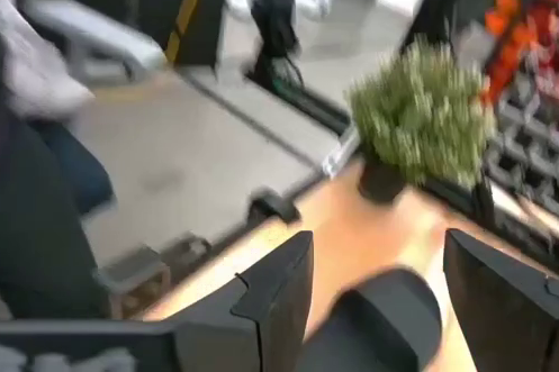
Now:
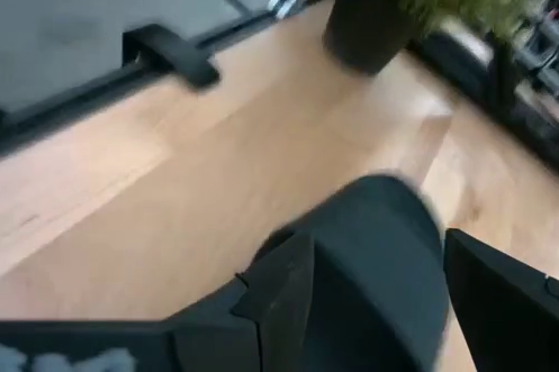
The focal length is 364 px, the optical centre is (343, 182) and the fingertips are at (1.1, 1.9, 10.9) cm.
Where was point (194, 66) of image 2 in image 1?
[286, 212]
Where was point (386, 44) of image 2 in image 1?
[397, 185]
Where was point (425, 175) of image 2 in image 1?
[431, 267]
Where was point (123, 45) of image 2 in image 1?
[249, 208]
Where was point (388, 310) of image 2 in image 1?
[400, 330]
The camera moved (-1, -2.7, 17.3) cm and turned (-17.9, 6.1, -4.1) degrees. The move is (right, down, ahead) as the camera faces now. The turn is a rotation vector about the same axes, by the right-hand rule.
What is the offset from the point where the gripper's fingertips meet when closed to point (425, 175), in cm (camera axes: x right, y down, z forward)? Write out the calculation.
Match in image 1: (431, 267)
Lens distortion: small
Without the rotation = (431, 267) rotated by (17.9, -6.1, 4.1) degrees = (387, 156)
Parallax in x = 387 - 425 = -38 px
Pixels from centre = 387 - 343 = 44 px
Depth = (focal length * move right - pixels from centre * move ahead) / parallax = (364 * (-1) - 44 * 17.3) / (-38) = (-364 - 761.2) / (-38) = -1125.2 / (-38) = 29.6 cm
Right of the camera = (x - centre x) * depth / focal length = (425 - 343) * 29.6 / 364 = 6.7 cm
Down from the camera = (y - centre y) * depth / focal length = (175 - 182) * 29.6 / 364 = -0.6 cm
From the fingertips = (right, down, depth) - fingertips = (6.7, -0.6, 29.6) - (1.1, 1.9, 10.9) = (5.6, -2.5, 18.7) cm
Between the fingers? no
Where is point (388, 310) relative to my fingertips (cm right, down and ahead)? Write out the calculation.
Match in image 1: (400, 330)
Lens distortion: small
Without the rotation = (400, 330) rotated by (17.9, -6.1, 4.1) degrees = (352, 210)
Parallax in y = 210 - 310 = -100 px
Pixels from centre = 210 - 182 = 28 px
Depth = (focal length * move down - pixels from centre * move ahead) / parallax = (364 * (-2.7) - 28 * 17.3) / (-100) = (-982.8 - 484.4) / (-100) = -1467.2 / (-100) = 14.7 cm
Right of the camera = (x - centre x) * depth / focal length = (388 - 343) * 14.7 / 364 = 1.8 cm
Down from the camera = (y - centre y) * depth / focal length = (310 - 182) * 14.7 / 364 = 5.2 cm
From the fingertips = (right, down, depth) - fingertips = (1.8, 5.2, 14.7) - (1.1, 1.9, 10.9) = (0.7, 3.3, 3.8) cm
Between the fingers? no
